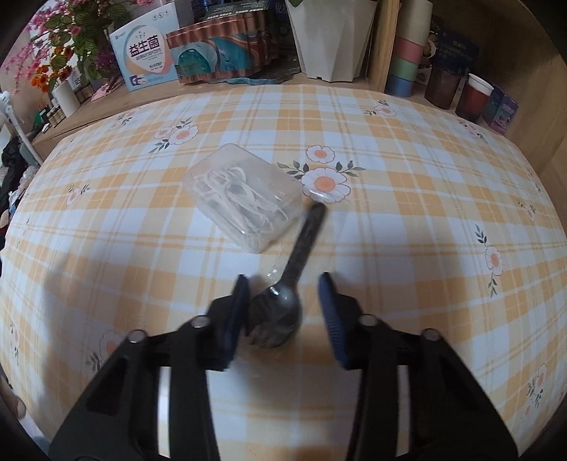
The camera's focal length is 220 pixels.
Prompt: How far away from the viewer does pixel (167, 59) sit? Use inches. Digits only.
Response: 14.9

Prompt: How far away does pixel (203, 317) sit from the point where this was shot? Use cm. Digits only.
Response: 7.7

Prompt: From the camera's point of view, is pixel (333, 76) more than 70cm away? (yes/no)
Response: No.

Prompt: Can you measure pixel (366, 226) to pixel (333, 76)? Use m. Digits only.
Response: 0.351

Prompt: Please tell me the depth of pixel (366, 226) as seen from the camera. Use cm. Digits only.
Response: 15.0

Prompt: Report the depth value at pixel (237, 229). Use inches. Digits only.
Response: 5.5

